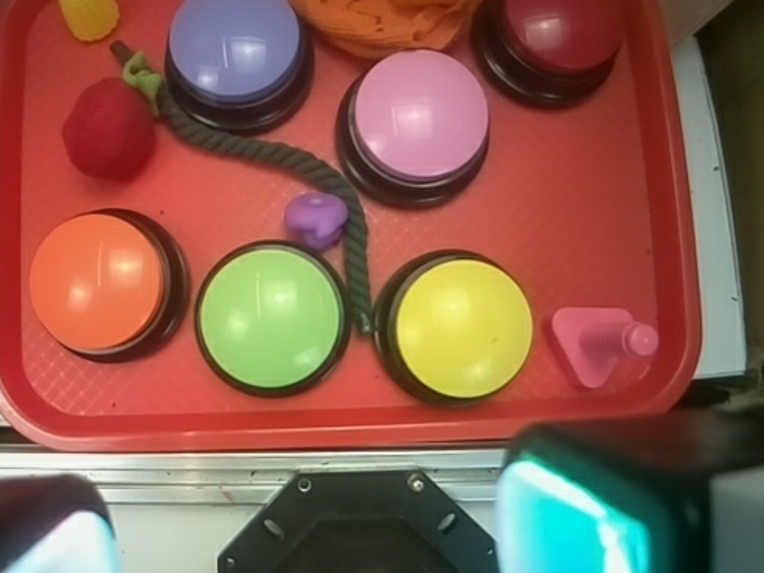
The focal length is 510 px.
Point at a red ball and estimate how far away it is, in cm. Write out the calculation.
Location: (109, 131)
Edge pixels: (82, 173), (138, 93)
Span in pixels = √((138 - 82)² + (173 - 93)²) = 98 px
True span ≈ 5.0 cm
Depth = focal length × true span / span in pixels = 510 × 5.0 / 98 = 26.0 cm
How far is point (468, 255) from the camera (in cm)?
26.5
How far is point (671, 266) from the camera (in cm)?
28.2
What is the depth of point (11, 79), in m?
0.284
